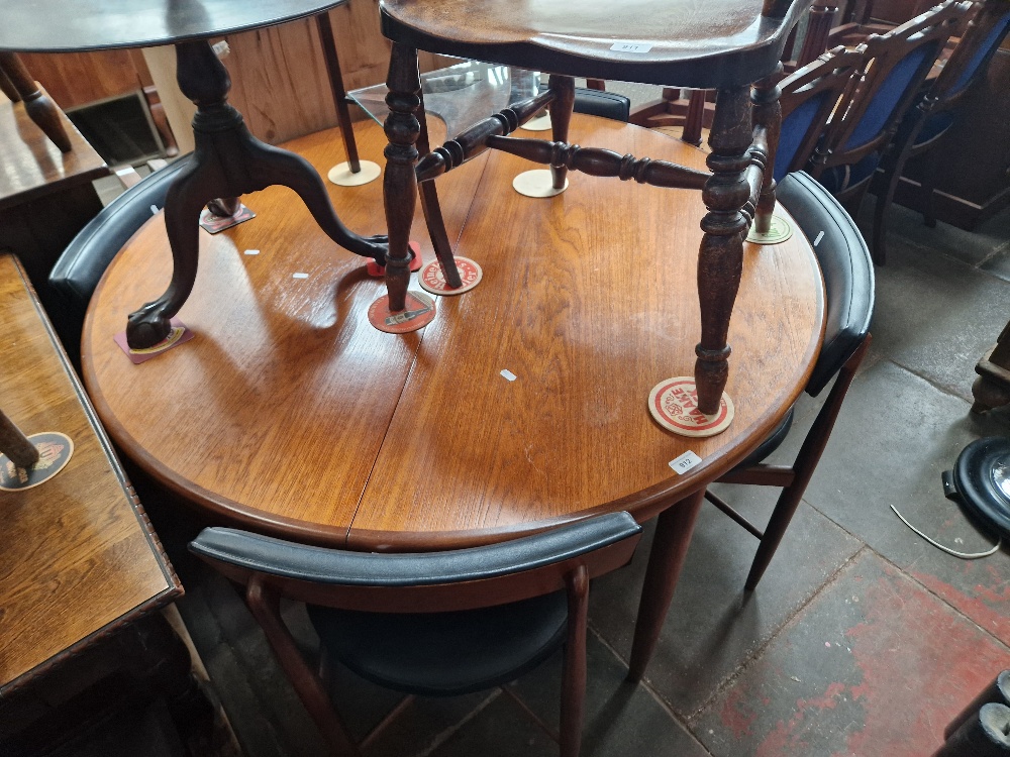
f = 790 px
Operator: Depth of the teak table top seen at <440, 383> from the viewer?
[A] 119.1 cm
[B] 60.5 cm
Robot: [A] 119.1 cm
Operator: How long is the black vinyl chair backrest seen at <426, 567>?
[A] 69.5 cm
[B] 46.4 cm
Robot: [B] 46.4 cm
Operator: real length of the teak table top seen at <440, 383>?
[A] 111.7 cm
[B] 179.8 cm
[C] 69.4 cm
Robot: [A] 111.7 cm
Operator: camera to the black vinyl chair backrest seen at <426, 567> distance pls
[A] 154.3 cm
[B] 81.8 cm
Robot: [B] 81.8 cm
